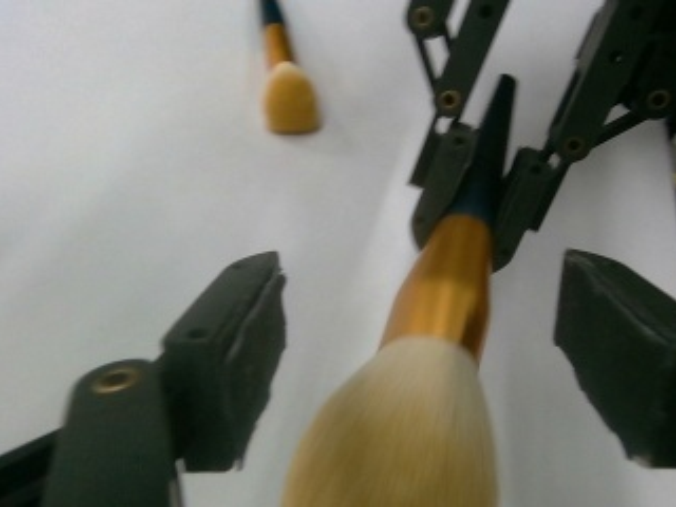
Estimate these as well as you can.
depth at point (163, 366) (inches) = 2.7
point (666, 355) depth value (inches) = 2.5
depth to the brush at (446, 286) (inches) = 4.4
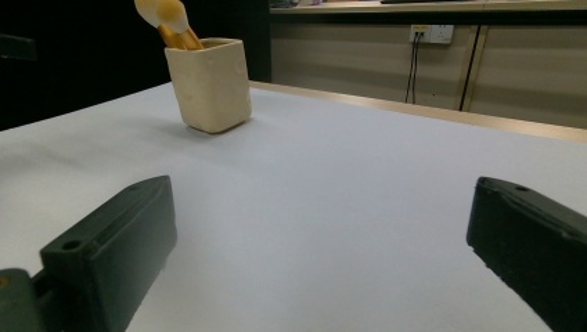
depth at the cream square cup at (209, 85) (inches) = 14.3
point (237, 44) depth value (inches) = 14.7
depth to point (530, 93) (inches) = 47.6
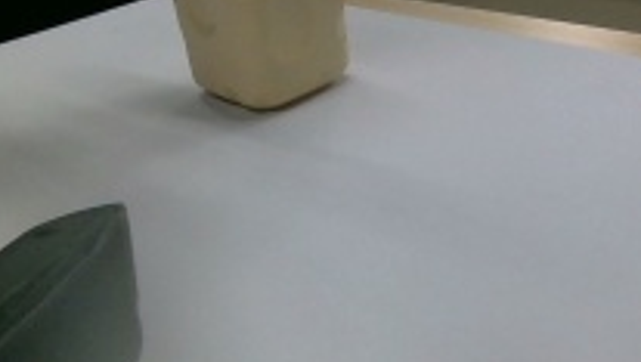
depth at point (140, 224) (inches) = 12.4
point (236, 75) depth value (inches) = 15.5
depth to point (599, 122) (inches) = 13.4
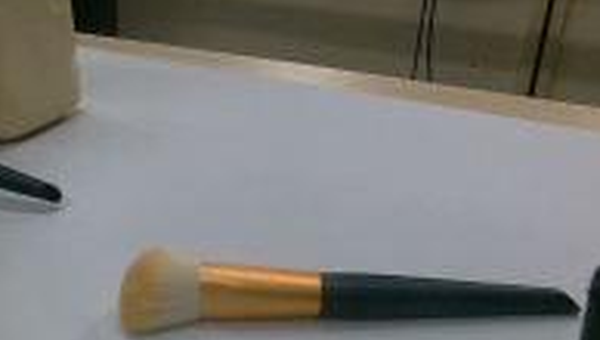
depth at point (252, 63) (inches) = 24.2
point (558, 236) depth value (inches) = 12.6
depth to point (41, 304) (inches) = 10.2
